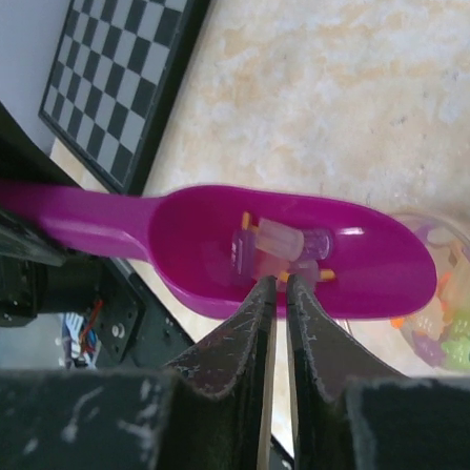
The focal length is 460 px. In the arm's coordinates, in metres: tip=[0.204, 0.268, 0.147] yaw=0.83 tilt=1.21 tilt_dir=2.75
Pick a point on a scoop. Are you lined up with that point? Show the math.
Scoop: pixel (170, 230)
Spot straight below the gripper: (346, 289)
Gap right in the image ≈ -0.058 m
Gap up in the image ≈ 0.024 m
Image right, in the arm's axes = (cos(yaw), sin(yaw)) = (cos(0.83), sin(0.83)) = (0.675, 0.738)
Image up, in the arm's axes = (-sin(yaw), cos(yaw)) = (-0.738, 0.675)
Move = gap right × image right + gap up × image up = -0.058 × (0.675, 0.738) + 0.024 × (-0.738, 0.675) = (-0.057, -0.027) m
Goal = tip + move = (0.204, 0.268) + (-0.057, -0.027) = (0.147, 0.241) m
Length of the move = √((-0.057)² + (-0.027)²) = 0.063 m
Lined up (within 0.02 m)? 0.063 ≥ 0.02, so no
